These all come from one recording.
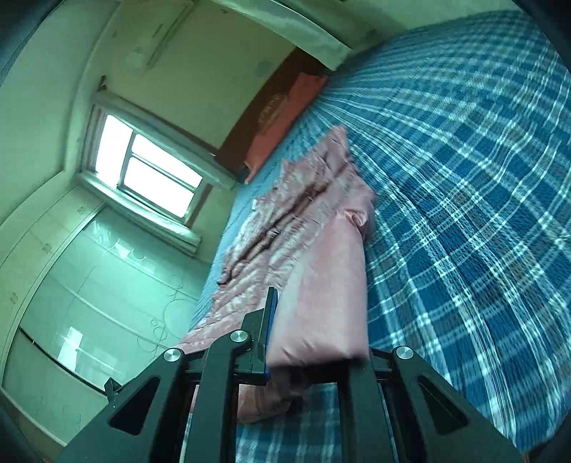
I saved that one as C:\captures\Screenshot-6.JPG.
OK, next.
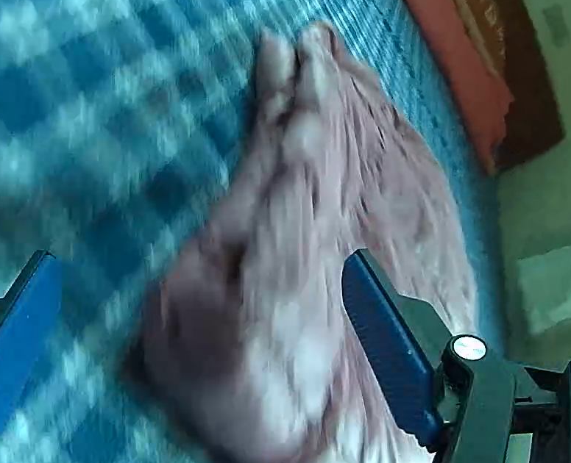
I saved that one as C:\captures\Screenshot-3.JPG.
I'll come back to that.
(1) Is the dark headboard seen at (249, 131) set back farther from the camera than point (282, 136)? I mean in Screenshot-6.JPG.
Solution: Yes
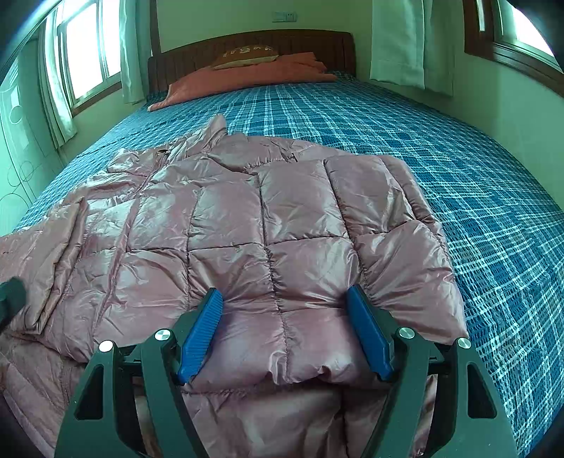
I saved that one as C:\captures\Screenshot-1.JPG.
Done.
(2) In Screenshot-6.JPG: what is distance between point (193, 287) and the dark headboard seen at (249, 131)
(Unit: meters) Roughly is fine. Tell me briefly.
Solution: The distance is about 1.9 metres.
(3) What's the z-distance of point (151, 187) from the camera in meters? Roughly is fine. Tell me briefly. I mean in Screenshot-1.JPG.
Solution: That's 0.2 metres.
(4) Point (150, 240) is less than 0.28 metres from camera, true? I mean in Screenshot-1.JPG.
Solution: Yes
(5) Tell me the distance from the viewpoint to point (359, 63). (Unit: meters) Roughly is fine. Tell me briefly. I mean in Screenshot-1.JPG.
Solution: Roughly 1.1 metres from the viewpoint.
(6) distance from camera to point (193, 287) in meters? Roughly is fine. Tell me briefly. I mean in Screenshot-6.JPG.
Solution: The camera is 2.5 metres from point (193, 287).
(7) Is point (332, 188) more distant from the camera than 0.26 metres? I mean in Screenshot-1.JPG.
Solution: No
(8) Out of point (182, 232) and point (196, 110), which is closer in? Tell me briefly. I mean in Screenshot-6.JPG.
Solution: Point (196, 110) is in front.
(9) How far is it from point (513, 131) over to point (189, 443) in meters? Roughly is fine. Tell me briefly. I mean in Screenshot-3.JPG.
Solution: Around 1.9 metres, point to point.
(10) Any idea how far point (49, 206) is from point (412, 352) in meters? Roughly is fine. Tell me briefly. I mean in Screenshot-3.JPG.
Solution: Estimated: 0.1 metres.
